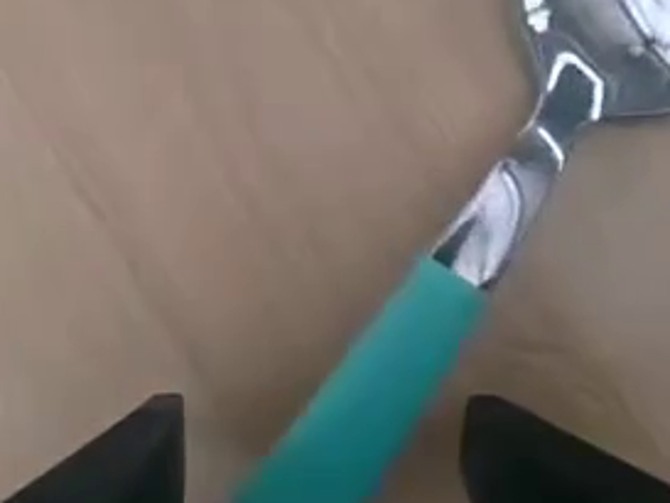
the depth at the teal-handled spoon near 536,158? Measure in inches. 4.1
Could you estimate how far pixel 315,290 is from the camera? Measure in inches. 4.2
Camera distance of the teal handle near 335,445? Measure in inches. 3.8
